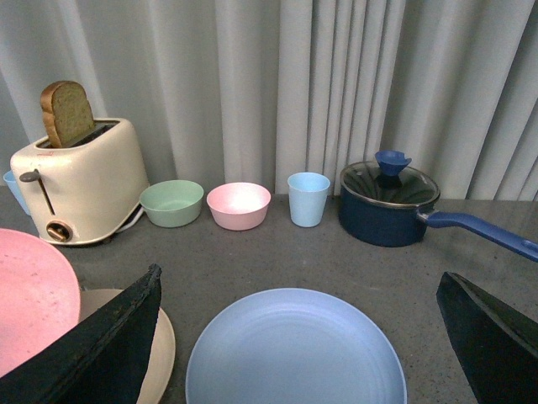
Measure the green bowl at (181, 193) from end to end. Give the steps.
Actual size ≈ 10.9 cm
Opposite edges: (140, 203), (201, 203)
Apparent size = 201 - 140 = 61 px
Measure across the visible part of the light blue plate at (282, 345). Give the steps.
Actual size ≈ 21.6 cm
Opposite edges: (195, 346), (391, 346)
Apparent size = 391 - 195 = 196 px
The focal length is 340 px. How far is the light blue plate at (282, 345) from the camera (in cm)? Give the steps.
Depth = focal length * actual size / apparent size = 340 * 21.6 / 196 = 37.5 cm
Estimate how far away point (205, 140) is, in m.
0.696
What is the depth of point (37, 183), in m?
0.479
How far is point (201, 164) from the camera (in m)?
0.716
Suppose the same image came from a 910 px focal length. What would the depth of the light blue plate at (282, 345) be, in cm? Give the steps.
Depth = focal length * actual size / apparent size = 910 * 21.6 / 196 = 100.3 cm
